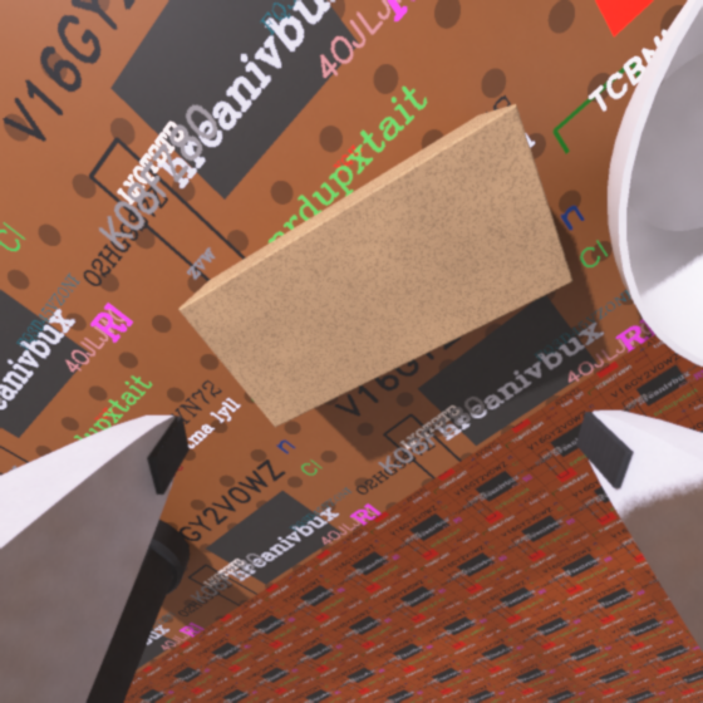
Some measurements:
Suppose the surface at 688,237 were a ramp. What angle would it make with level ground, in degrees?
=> 53
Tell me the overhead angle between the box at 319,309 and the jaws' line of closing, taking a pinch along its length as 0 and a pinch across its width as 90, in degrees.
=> 30
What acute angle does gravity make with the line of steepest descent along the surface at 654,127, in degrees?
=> 90
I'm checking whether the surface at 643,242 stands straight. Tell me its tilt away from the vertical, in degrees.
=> 35
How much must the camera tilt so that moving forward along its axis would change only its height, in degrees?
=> 27
